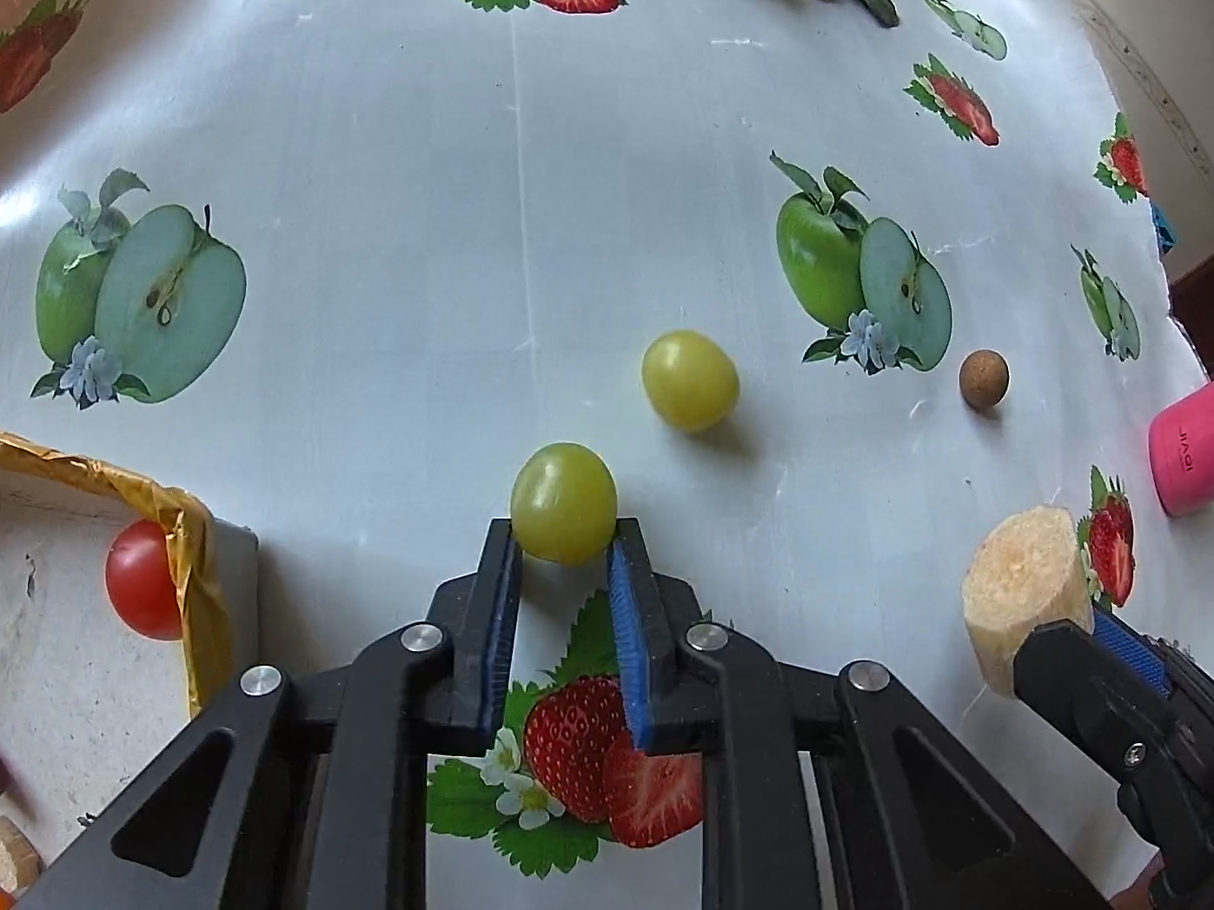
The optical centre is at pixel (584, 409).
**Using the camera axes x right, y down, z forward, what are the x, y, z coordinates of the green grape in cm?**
0.0, 2.2, 10.9

